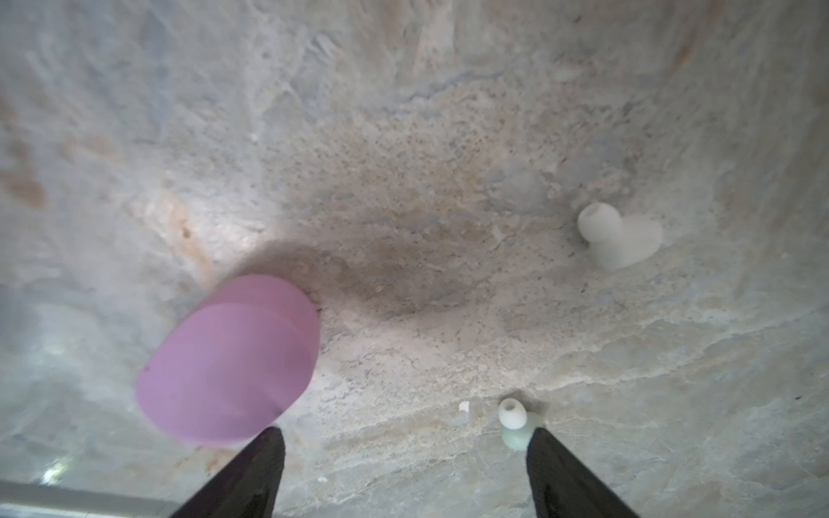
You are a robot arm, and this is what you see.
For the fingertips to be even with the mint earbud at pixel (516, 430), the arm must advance 3 cm.
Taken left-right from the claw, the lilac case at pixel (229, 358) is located 5 cm left.
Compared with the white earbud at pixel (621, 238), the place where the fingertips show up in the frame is lower.
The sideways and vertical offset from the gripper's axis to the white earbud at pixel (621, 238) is 7 cm right and 6 cm up.
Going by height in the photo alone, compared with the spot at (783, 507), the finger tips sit higher.
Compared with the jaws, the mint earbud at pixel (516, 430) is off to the right.
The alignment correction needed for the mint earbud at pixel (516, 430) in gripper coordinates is 5 cm right and 3 cm down.
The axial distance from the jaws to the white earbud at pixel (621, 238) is 3 cm.
